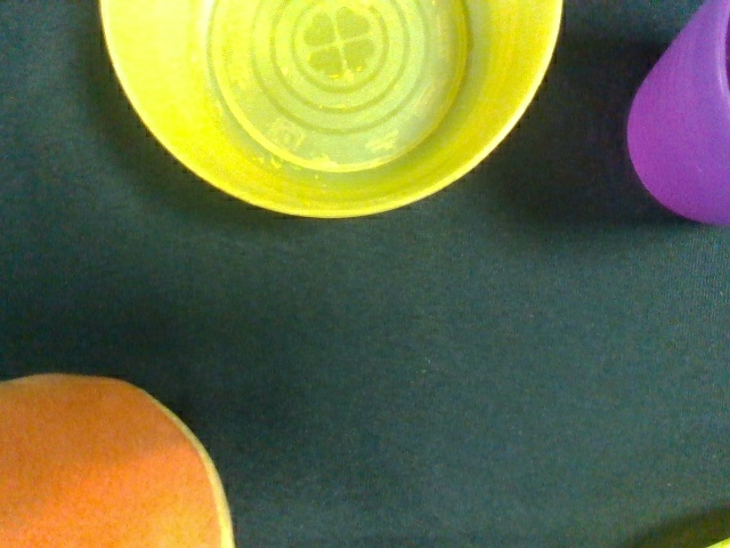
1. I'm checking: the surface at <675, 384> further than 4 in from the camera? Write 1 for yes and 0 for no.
1
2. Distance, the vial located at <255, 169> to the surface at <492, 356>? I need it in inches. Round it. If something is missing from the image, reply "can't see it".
can't see it
